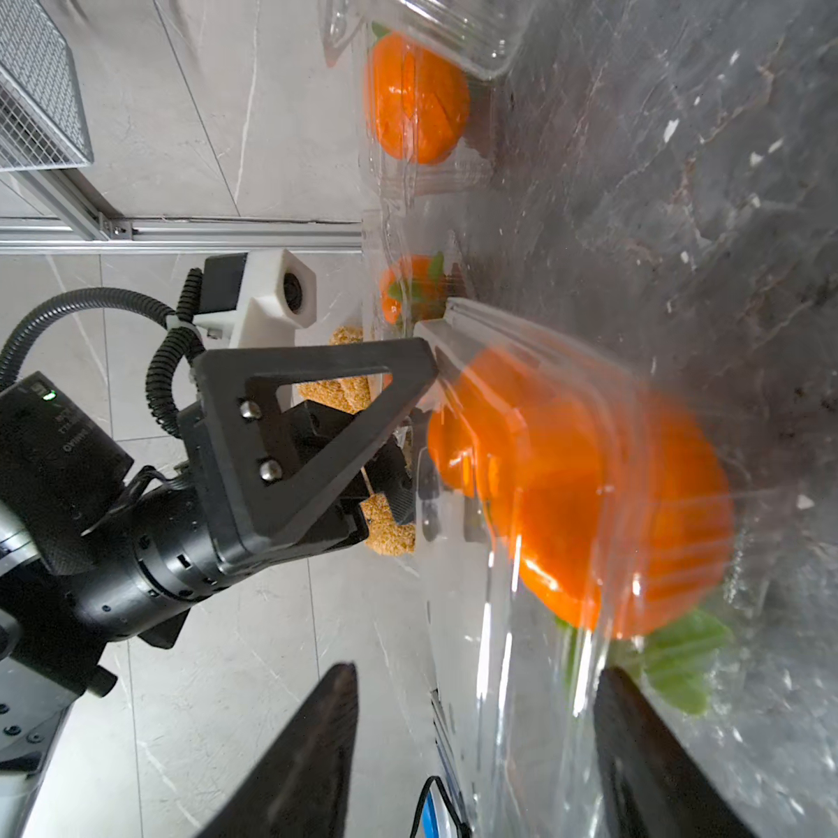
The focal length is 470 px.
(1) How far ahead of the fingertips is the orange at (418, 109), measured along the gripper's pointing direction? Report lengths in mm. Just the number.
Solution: 235
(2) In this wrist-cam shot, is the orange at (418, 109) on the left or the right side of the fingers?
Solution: left
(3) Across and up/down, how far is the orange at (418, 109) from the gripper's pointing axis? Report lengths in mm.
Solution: left by 36, up by 115
